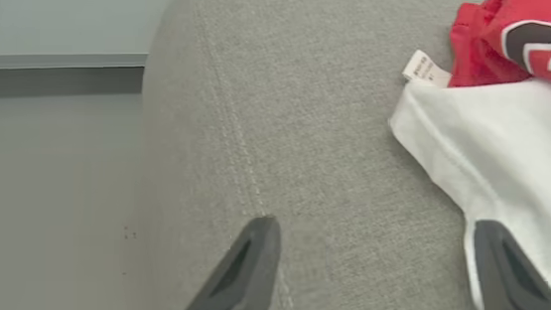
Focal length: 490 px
depth at pixel (443, 152) (millimetres) ... 198
depth order pixel (297, 108) vs pixel (7, 165) - farther ... pixel (7, 165)
pixel (297, 108)–pixel (81, 214) distance (millimetres) ... 437
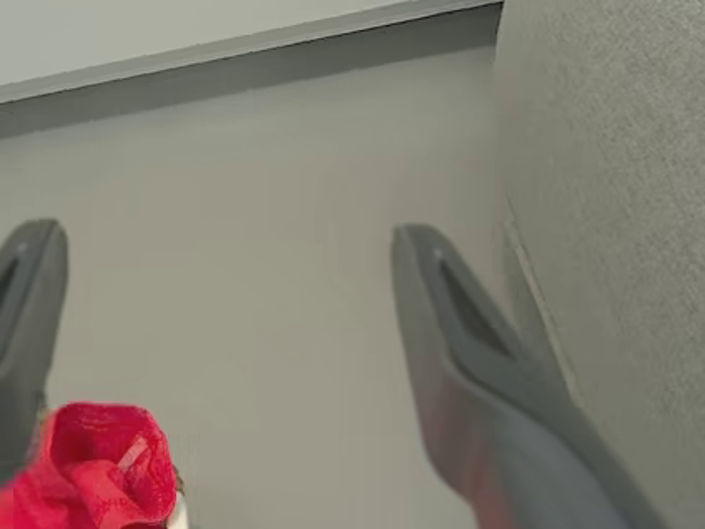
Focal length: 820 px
depth at pixel (197, 153) (millimetres) ... 766
depth order pixel (572, 45) vs pixel (446, 350) - farther ... pixel (572, 45)
pixel (353, 488)–pixel (182, 306) distance (millimetres) ... 202
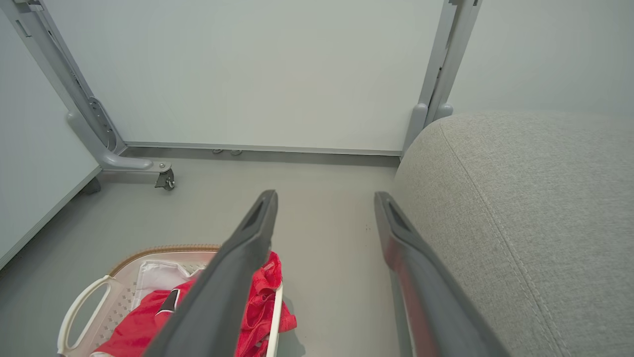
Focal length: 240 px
depth at pixel (253, 255) (millimetres) ... 83
depth order pixel (171, 15) vs pixel (241, 161) - farther ... pixel (241, 161)
pixel (219, 35)–pixel (365, 300) distance (millimetres) ... 690
